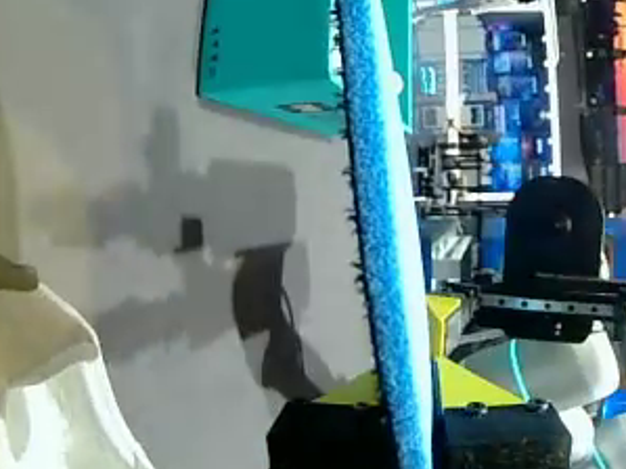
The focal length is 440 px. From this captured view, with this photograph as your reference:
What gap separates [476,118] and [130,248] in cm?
619.7

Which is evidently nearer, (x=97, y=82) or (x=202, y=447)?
(x=97, y=82)

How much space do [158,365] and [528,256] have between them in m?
0.308

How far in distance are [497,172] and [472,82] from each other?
1355 millimetres

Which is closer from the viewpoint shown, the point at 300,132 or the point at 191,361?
the point at 191,361

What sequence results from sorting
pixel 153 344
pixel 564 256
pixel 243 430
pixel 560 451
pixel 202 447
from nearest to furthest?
pixel 560 451 → pixel 564 256 → pixel 153 344 → pixel 202 447 → pixel 243 430

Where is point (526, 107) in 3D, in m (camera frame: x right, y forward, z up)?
(2.958, 5.548, 1.803)

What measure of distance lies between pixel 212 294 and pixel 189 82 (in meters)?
0.203

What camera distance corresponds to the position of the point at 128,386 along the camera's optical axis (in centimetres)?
32.2

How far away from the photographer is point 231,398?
456 mm

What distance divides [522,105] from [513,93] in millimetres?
220

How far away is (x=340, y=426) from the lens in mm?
86

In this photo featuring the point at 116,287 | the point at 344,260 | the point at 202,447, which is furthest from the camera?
the point at 344,260

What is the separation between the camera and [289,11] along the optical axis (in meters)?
0.359

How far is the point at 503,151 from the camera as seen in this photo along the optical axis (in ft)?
18.913

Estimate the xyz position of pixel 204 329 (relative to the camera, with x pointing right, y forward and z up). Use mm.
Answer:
(-110, 422, -92)

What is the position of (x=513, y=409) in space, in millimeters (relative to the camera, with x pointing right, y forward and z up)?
(39, 79, -37)

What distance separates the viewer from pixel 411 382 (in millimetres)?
69

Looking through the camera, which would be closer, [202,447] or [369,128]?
[369,128]

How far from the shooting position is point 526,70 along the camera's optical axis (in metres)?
5.446

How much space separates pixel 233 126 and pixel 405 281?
43.0 cm

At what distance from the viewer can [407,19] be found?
0.666 m

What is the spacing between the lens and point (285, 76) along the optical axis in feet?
1.204
